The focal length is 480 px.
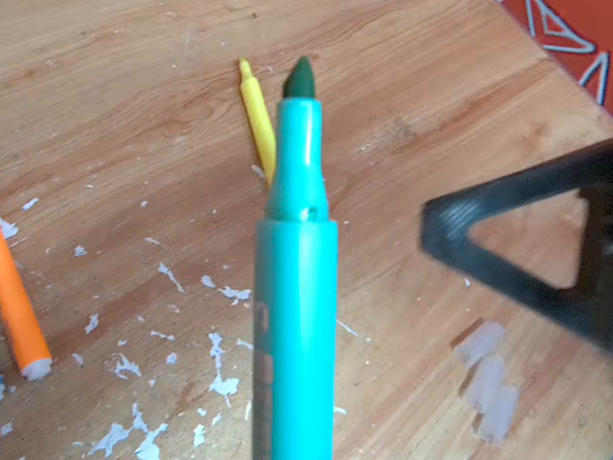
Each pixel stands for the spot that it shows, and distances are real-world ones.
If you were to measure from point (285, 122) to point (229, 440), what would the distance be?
0.755ft

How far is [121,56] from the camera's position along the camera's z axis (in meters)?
0.366

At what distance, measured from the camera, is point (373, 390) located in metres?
0.311

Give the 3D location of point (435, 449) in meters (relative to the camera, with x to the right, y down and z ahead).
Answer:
(0.081, 0.130, 0.306)

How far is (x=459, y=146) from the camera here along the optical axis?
1.436 feet

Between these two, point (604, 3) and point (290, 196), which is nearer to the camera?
point (290, 196)

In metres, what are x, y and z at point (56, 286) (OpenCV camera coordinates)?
(-0.149, 0.031, 0.277)

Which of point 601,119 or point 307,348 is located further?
point 601,119

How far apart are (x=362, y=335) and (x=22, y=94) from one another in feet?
0.921

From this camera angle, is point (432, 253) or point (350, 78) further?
point (350, 78)

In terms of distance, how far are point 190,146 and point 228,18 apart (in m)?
0.135

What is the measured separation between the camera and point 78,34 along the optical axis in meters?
0.363

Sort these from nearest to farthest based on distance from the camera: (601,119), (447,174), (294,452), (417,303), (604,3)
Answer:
(294,452), (417,303), (447,174), (601,119), (604,3)

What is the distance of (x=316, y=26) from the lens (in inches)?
17.76

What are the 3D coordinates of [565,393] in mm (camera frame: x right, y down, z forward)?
(186, 111, 355)

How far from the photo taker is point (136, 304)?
0.287 m

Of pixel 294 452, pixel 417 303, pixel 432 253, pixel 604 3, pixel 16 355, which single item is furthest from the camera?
pixel 604 3

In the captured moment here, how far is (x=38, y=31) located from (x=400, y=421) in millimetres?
366

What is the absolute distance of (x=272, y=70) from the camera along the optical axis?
410 mm

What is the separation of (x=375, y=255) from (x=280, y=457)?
28.2cm

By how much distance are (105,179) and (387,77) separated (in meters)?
0.266

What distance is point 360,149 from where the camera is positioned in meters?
0.401

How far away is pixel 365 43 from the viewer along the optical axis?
0.461 metres
